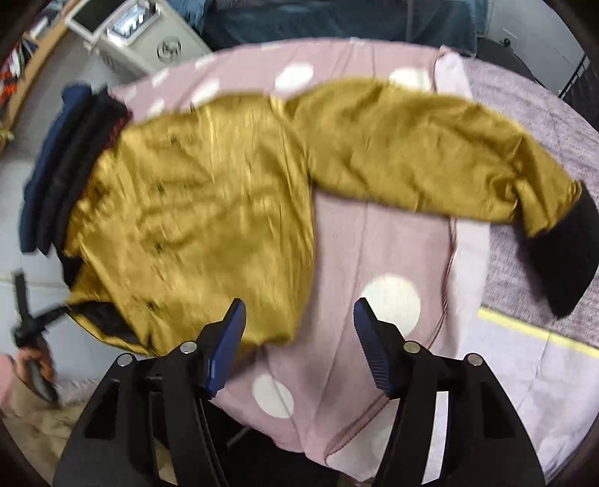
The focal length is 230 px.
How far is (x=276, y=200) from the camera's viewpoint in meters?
0.258

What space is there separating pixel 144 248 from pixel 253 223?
0.190 metres

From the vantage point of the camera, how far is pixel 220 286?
25.3 centimetres

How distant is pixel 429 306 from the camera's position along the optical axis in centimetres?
23.6

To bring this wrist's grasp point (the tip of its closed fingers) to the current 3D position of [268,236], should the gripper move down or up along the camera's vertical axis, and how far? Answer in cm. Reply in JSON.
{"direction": "up", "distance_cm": 4.7}

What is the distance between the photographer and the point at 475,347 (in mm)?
190

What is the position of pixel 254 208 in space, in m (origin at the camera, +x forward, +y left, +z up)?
(0.262, 0.047, 0.043)

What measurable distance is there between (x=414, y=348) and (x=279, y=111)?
1.044ft

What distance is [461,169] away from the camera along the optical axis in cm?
22.0

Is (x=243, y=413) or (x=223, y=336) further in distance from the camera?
(x=243, y=413)

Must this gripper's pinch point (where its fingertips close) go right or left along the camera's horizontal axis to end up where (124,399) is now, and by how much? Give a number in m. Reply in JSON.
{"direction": "left", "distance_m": 0.055}

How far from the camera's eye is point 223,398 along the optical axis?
12.61 inches

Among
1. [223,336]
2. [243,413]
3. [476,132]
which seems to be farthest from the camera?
[243,413]

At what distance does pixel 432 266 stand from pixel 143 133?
0.515 metres

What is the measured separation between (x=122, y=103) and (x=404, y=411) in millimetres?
921

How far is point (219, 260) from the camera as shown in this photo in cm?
26.5

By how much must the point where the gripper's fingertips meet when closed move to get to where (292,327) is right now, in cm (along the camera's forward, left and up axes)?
(9.9, 0.3, -4.7)

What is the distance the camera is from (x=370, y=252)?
0.275m

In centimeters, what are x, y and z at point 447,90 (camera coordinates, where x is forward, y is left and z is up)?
(23.2, -23.5, 23.8)

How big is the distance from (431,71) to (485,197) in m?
0.227

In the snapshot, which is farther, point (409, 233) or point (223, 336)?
point (409, 233)

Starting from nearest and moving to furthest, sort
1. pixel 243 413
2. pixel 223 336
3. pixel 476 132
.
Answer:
pixel 223 336
pixel 476 132
pixel 243 413

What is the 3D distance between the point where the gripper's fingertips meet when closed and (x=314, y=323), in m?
0.170

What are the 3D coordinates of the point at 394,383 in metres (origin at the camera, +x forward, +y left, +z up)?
(0.061, -0.033, -0.045)

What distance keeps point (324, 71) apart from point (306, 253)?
0.323 m

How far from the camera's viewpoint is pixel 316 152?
0.881 feet
